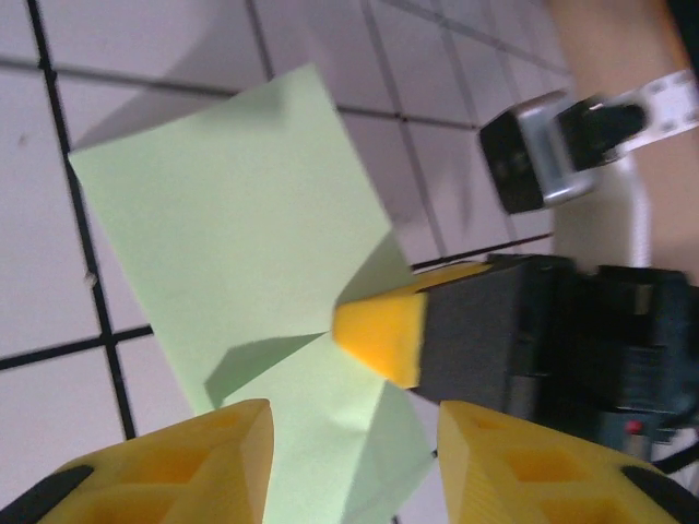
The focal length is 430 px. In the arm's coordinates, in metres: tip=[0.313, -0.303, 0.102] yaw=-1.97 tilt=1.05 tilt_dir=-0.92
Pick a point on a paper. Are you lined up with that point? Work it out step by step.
Paper: at (241, 215)
Going straight down, the gripper lands at: (193, 429)
Error right in the image ≈ 0.004 m
Error up in the image ≈ 0.084 m
Image right, in the arm's axes = (cos(yaw), sin(yaw)) = (cos(-1.97), sin(-1.97)) = (-0.389, -0.921)
Image up, in the arm's axes = (-sin(yaw), cos(yaw)) = (0.921, -0.389)
Move = error right × image right + error up × image up = 0.004 × (-0.389, -0.921) + 0.084 × (0.921, -0.389) = (0.076, -0.036) m
Goal = tip + move = (0.313, -0.303) + (0.076, -0.036) = (0.389, -0.339) m
Distance to move = √(0.076² + (-0.036)²) = 0.084 m
Lined up (within 0.02 m)? 0.084 ≥ 0.02, so no
